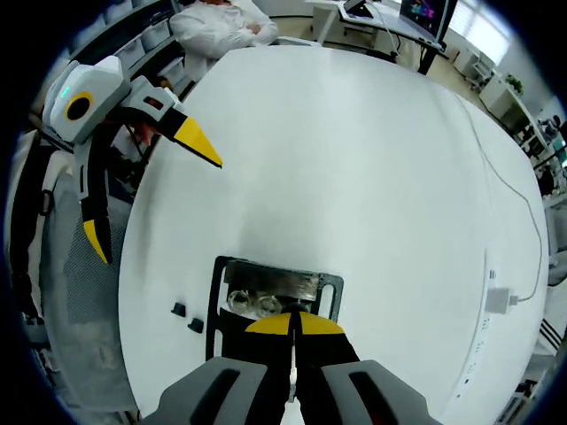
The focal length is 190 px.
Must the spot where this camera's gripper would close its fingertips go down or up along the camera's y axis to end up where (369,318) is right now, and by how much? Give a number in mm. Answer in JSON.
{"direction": "down", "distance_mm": 40}

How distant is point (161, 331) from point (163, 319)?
21mm

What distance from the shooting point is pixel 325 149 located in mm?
223

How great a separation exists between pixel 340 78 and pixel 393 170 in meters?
0.21

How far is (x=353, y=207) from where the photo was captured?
0.20 meters

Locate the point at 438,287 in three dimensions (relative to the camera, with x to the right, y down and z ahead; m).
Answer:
(0.184, 0.079, 0.174)

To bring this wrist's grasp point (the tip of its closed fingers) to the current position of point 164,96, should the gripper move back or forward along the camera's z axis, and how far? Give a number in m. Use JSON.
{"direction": "back", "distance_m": 0.025}

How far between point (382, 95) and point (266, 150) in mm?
243

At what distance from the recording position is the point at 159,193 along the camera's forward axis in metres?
0.22

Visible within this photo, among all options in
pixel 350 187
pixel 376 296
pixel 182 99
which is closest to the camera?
pixel 376 296

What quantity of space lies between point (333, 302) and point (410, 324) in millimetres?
106

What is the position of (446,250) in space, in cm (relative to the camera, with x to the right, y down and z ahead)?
(20.5, 3.4, 18.4)

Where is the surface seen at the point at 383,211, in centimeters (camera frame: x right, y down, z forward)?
(10.6, -1.6, 20.1)

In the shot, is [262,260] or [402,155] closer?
[262,260]

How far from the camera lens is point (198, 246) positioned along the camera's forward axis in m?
0.20

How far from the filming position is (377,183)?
209mm

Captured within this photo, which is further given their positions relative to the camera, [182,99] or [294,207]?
[182,99]

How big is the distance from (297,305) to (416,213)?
182 mm

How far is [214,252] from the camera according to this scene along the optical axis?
0.20 meters

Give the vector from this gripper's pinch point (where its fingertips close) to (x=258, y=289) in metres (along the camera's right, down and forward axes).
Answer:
(-0.031, -0.009, 0.019)

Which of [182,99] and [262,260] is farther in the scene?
[182,99]

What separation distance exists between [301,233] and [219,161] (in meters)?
0.11

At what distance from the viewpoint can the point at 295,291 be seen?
0.14 m

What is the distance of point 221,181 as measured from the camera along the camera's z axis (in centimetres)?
21.8

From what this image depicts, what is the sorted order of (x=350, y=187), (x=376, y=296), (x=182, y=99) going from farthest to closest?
(x=182, y=99) > (x=350, y=187) > (x=376, y=296)

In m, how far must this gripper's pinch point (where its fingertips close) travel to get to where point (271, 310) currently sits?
0.02

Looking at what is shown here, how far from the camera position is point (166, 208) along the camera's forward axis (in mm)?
214
